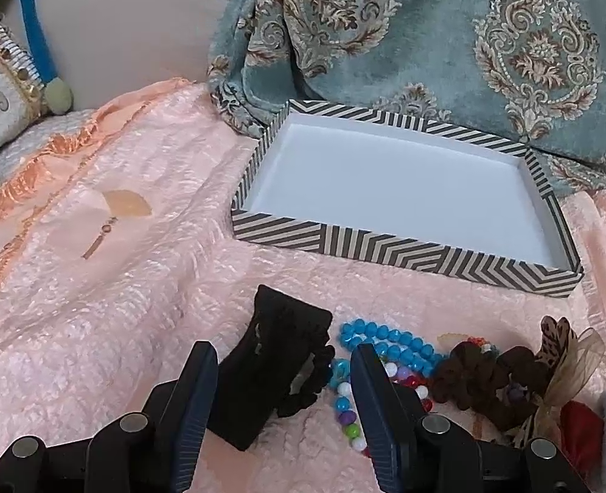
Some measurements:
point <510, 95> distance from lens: 434 mm
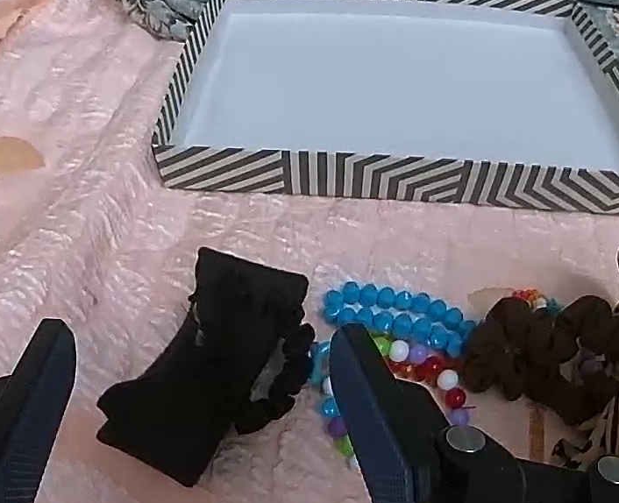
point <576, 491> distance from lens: 75 mm
